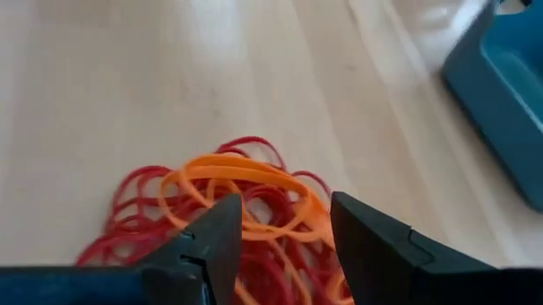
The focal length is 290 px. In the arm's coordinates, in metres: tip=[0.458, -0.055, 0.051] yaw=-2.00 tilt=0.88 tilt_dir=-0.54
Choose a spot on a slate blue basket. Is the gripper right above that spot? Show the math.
Slate blue basket: at (510, 117)
Where the gripper would land: (267, 235)
Gap right in the image ≈ 0.152 m
Gap up in the image ≈ 0.076 m
Image right, in the arm's axes = (cos(yaw), sin(yaw)) = (cos(-2.00), sin(-2.00)) = (-0.416, -0.909)
Image up, in the arm's axes = (-sin(yaw), cos(yaw)) = (0.909, -0.416)
Move = gap right × image right + gap up × image up = 0.152 × (-0.416, -0.909) + 0.076 × (0.909, -0.416) = (0.006, -0.170) m
Target = tip + move = (0.458, -0.055) + (0.006, -0.170) = (0.464, -0.225) m
Distance to move = √(0.006² + (-0.170)²) = 0.170 m
Lined up (within 0.02 m)? 0.170 ≥ 0.02, so no
